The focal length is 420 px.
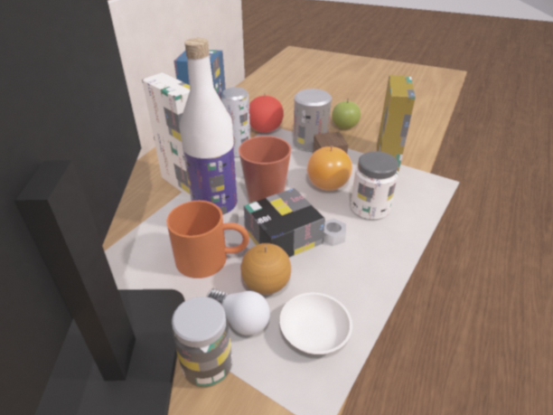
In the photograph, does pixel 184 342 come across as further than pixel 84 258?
Yes

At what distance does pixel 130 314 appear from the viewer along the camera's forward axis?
1.826ft

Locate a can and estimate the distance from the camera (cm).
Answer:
(238,114), 80.5 cm

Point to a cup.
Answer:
(265, 174)

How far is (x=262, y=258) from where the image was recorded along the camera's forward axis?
0.563m

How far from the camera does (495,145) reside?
2424 millimetres

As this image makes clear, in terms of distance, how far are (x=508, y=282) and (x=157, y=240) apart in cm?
146.8

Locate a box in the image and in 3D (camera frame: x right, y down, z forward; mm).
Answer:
(285, 222), at (12, 23, 632)

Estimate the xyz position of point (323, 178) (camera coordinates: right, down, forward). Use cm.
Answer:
(8.0, -5.1, 74.2)

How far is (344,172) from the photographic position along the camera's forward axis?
0.741 meters

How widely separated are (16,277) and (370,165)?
51.3 cm

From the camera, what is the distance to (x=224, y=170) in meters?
0.620

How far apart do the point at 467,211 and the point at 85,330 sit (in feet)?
6.210

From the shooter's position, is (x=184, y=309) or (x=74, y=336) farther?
(x=74, y=336)

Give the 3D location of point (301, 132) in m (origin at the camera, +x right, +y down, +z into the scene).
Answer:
(0.050, -0.153, 0.862)

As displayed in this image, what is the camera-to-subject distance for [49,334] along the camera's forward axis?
363mm

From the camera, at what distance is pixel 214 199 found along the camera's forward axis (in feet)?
2.111

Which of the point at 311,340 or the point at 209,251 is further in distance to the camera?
the point at 209,251

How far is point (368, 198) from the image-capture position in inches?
27.18

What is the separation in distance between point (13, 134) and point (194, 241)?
0.293m
